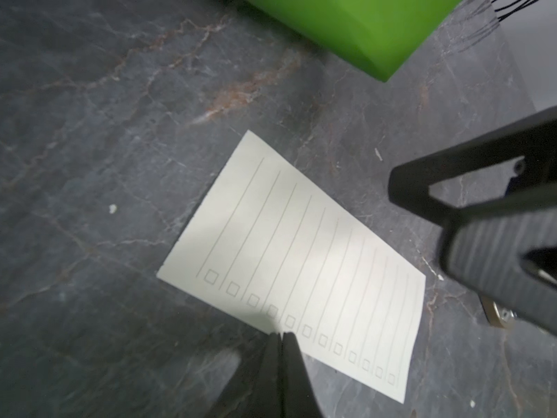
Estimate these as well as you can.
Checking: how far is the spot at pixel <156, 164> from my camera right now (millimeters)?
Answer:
90
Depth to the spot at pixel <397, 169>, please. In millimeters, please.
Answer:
103
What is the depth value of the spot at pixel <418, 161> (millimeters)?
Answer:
99
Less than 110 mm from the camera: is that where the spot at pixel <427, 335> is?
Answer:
Nope
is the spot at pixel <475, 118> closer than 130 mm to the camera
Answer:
Nope
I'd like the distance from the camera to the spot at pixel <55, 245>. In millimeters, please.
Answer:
72
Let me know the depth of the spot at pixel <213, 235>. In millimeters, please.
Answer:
95
